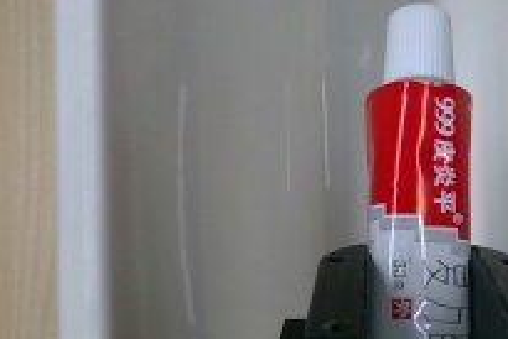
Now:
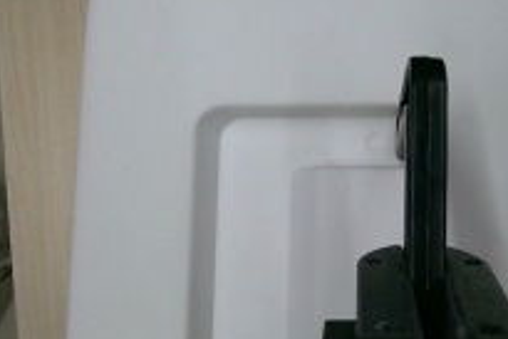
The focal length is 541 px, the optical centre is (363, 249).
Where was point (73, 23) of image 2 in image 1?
[14, 36]
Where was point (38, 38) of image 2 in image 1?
out of view
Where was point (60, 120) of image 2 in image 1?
out of view
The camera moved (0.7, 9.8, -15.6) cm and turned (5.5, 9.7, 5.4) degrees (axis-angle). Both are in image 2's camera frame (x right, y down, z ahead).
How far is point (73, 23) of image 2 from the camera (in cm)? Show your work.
Same point in image 1: (14, 36)
Lens distortion: small
With the camera's turn undone = (14, 36) rotated by (-5.5, -9.7, -5.4) degrees = (-137, 110)
Parallax in x = -137 - 73 = -210 px
Pixels from centre = -137 - 363 = -500 px
Depth = (focal length * move right - pixels from centre * move ahead) / parallax = (541 * 0.7 - (-500) * (-15.6)) / (-210) = (378.7 - 7800) / (-210) = -7421.3 / (-210) = 35.3 cm
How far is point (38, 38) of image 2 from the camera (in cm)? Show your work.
Same point in image 1: out of view, so can't triangulate
Depth by eye ≈ 35.1 cm
